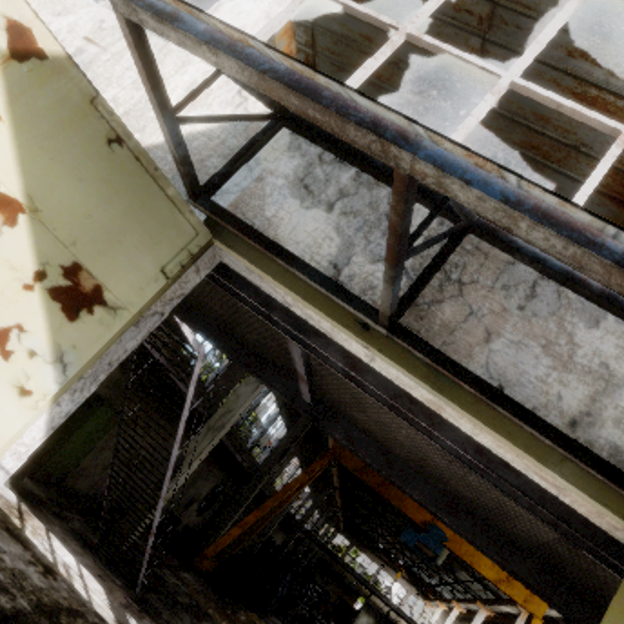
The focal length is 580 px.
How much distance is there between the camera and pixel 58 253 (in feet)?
9.97

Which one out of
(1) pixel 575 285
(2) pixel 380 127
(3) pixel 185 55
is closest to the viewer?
(2) pixel 380 127

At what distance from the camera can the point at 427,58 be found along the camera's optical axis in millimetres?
9087

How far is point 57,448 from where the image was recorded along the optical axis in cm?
1450

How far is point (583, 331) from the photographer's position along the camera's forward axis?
10.5ft

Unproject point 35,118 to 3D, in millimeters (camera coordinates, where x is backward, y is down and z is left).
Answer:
(-2850, -959, 1371)

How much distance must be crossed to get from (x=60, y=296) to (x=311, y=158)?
1.80m

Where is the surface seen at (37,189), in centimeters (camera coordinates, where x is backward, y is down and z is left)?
(-292, -62, 139)

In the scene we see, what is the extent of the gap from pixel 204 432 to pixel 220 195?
12774 mm

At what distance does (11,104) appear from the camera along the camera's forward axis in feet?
9.11

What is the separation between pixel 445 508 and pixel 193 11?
4461 millimetres

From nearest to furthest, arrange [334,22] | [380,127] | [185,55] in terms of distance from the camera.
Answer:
1. [380,127]
2. [185,55]
3. [334,22]

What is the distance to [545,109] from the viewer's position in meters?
8.45

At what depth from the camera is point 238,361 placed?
6108 mm

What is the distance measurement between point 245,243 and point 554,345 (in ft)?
6.13

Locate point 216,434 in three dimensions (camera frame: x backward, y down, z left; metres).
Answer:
(-15.62, 3.28, 2.57)

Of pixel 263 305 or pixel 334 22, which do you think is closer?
pixel 263 305

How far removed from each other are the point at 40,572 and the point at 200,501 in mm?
19509

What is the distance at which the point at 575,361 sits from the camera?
3.13m

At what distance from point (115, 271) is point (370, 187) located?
165 cm

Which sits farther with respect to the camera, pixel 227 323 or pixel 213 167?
pixel 227 323

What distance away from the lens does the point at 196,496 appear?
89.2 ft
